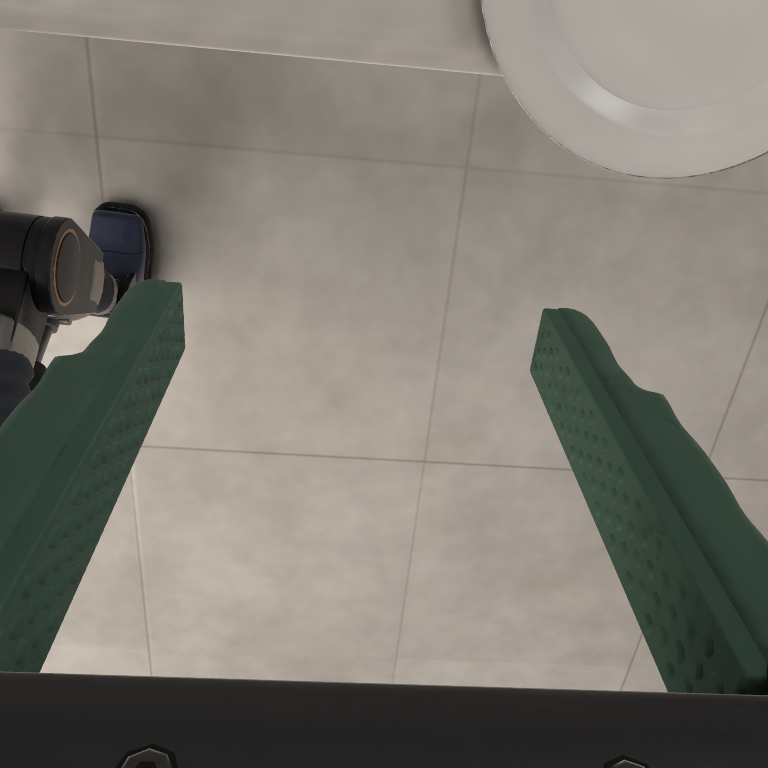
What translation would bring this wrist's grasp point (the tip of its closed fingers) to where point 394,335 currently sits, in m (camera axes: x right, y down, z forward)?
(0.025, -0.078, 1.190)

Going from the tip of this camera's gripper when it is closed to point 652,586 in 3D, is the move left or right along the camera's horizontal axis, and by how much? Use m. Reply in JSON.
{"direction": "right", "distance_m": 0.043}

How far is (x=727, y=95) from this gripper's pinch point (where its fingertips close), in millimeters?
355

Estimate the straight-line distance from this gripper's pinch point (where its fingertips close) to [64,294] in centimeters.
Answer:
75.6

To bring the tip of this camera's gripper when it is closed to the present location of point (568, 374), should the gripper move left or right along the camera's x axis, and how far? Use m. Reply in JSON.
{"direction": "right", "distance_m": 0.042}

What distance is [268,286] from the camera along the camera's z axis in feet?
4.270

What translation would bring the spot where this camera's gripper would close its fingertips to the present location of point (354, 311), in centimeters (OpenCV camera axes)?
(-4.9, -12.0, 116.3)

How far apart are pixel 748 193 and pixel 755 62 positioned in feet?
3.104

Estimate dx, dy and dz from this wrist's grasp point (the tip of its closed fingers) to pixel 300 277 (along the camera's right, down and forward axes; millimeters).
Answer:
(-144, -177, 1127)

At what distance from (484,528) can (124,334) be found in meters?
1.525

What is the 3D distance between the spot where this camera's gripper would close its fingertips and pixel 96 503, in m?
0.076

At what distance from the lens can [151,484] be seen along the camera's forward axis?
151.1 centimetres

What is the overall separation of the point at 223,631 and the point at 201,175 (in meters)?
1.081

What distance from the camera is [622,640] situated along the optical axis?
1794 millimetres

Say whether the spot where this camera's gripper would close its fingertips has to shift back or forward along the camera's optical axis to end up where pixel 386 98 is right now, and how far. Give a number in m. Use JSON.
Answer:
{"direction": "forward", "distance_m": 0.983}

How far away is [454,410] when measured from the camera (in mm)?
1445

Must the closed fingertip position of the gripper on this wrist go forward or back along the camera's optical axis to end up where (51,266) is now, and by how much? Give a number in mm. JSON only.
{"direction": "forward", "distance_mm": 615}

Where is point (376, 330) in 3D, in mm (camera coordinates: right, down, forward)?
(-14, -100, 1352)

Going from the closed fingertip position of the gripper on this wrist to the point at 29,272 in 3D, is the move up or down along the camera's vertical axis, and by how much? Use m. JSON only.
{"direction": "up", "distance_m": 0.107}

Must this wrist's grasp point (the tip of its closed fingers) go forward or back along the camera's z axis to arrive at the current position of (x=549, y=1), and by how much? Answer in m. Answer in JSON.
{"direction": "forward", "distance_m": 0.221}
